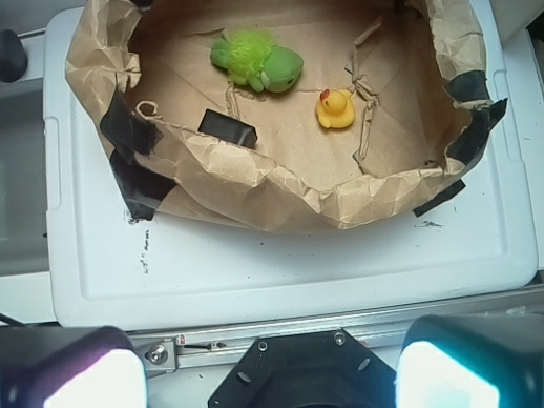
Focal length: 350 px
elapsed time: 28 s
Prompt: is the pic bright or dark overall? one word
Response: Bright

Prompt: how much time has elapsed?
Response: 28 seconds

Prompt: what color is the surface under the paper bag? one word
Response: White

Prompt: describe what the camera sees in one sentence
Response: A crumpled brown paper bag with black tape on its rim sits open on a white surface, holding a fuzzy green toy and a yellow rubber duck.

Prompt: Tell me the distance from the camera to the green animal at (256,58). In centimetres, please.
Response: 30.0 cm

